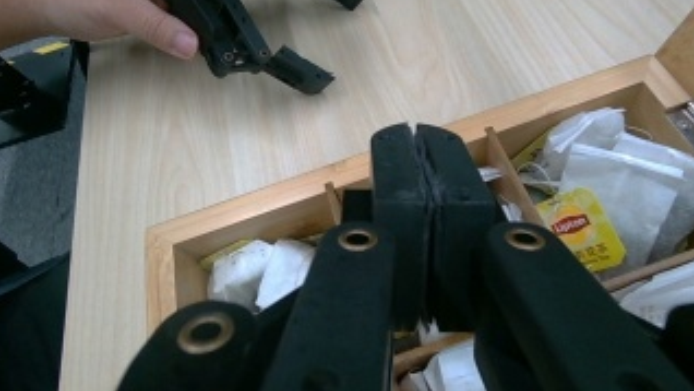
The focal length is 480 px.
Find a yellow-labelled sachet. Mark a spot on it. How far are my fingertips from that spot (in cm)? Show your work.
Where the fingertips would meet: at (407, 167), depth ≈ 11.2 cm
Yellow-labelled sachet: at (575, 217), depth ≈ 18.2 cm
Forward = object depth - fingertip depth = 18.2 - 11.2 = 7.0 cm
Right of the fingertips ≈ 7.0 cm
Down from the fingertips ≈ 2.5 cm
Straight-line distance = sqrt(forward^2 + right^2 + down^2) = sqrt(7.0^2 + 7.0^2 + 2.5^2) = 10.2 cm
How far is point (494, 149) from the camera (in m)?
0.193
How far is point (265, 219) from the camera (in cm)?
19.7
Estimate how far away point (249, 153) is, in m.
0.301
